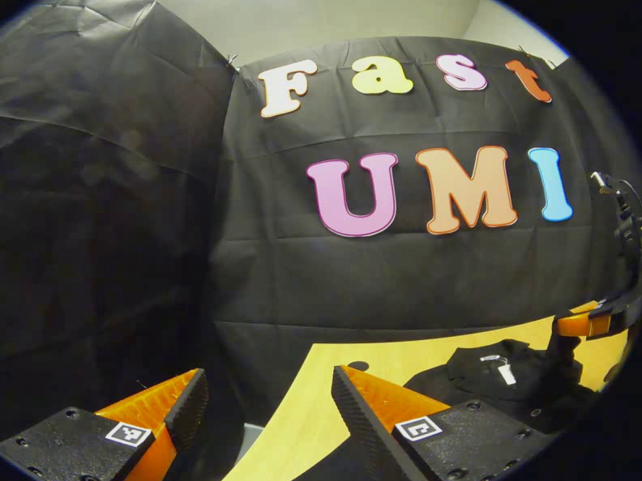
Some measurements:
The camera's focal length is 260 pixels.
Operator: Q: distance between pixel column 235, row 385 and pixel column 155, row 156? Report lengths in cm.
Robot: 103 centimetres
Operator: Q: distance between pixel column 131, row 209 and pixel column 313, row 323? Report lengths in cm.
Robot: 70 centimetres
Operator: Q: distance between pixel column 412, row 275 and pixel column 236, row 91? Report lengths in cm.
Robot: 113 centimetres
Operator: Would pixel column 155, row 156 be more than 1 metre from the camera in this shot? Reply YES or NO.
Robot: NO
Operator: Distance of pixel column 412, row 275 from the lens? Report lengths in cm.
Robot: 78 centimetres
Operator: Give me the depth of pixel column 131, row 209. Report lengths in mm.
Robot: 441 millimetres
